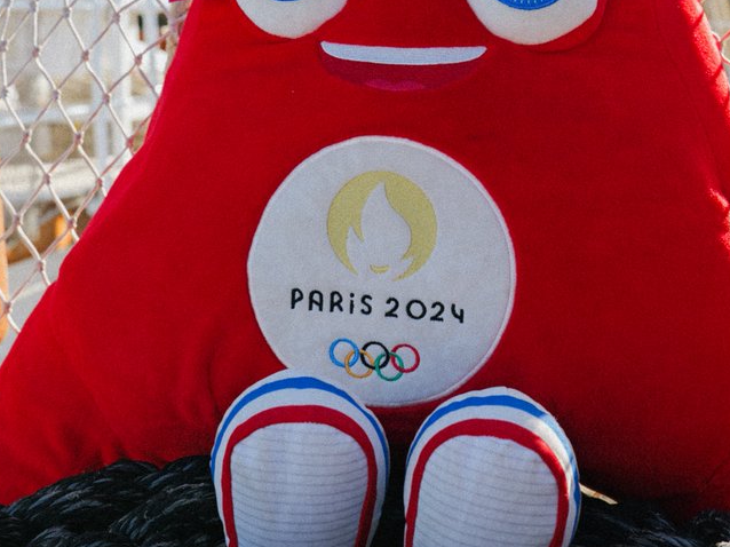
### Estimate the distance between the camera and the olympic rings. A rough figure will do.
1.3 metres

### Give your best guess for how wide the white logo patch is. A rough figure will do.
0.2 metres

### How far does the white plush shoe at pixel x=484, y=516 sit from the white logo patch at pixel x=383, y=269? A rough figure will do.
0.2 metres

